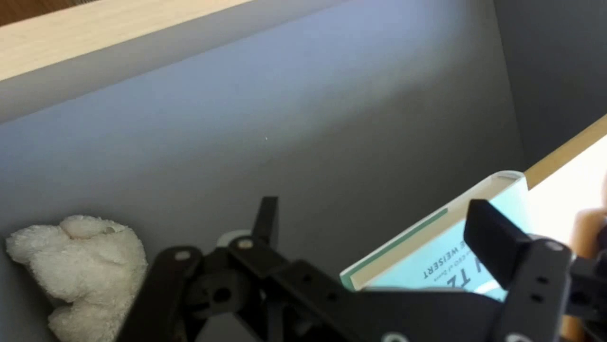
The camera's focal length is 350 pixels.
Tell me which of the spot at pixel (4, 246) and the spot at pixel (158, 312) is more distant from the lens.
The spot at pixel (4, 246).
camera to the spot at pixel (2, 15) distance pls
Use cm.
34.4 cm.
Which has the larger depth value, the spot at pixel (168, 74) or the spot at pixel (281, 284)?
The spot at pixel (168, 74).
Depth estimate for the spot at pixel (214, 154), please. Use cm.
41.7 cm.
